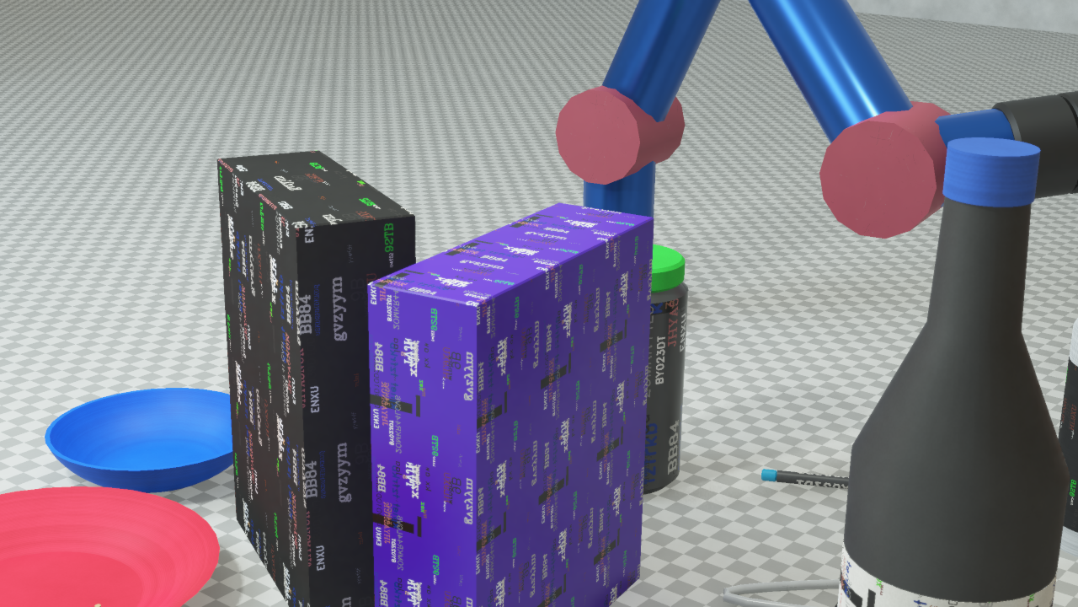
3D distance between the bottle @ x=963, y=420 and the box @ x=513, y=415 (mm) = 228
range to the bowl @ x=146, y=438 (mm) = 991
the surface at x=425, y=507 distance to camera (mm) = 671
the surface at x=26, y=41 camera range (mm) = 2694
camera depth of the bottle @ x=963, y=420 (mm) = 504
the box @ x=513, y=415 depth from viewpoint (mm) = 671
